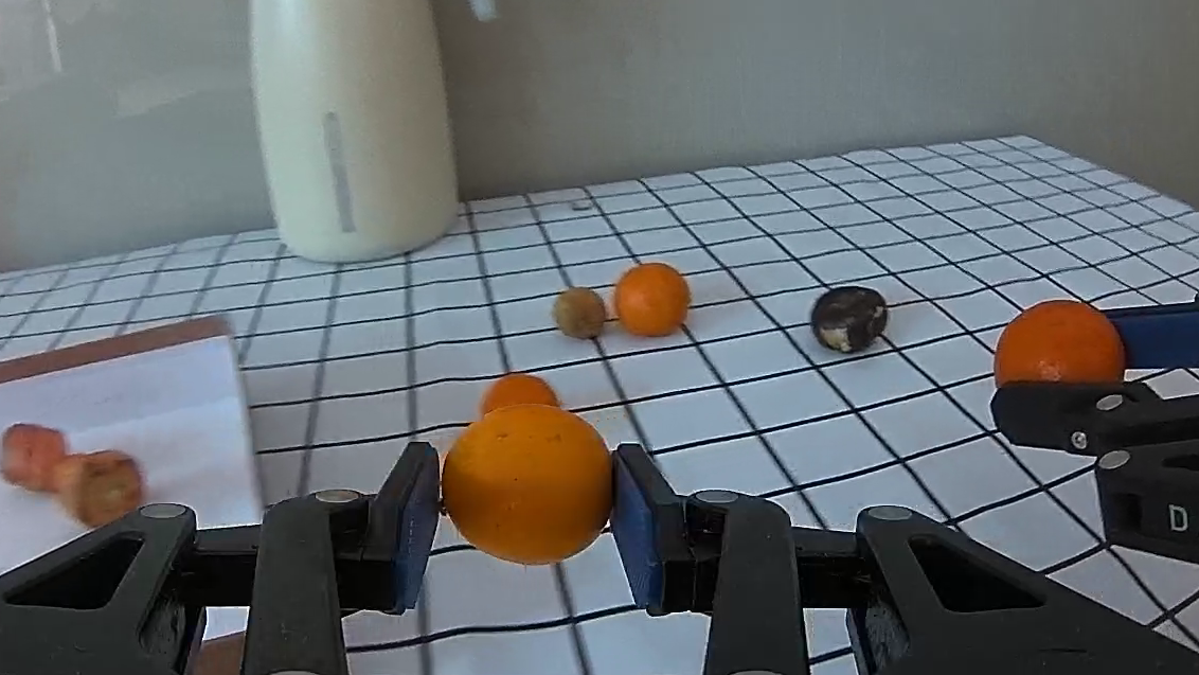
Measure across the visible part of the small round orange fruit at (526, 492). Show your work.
Physical size ≈ 2.9 cm
Edge pixels: (526, 405), (526, 564)
Size in pixels = 564 − 405 = 159 px
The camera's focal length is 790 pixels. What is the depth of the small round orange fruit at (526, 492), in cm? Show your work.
Depth = focal length × physical size ÷ size in pixels = 790 × 2.9 ÷ 159 = 14.4 cm
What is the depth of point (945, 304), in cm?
40.4
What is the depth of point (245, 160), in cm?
61.6
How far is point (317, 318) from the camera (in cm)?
46.1
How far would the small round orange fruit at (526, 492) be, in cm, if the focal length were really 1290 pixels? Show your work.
Depth = focal length × physical size ÷ size in pixels = 1290 × 2.9 ÷ 159 = 23.5 cm
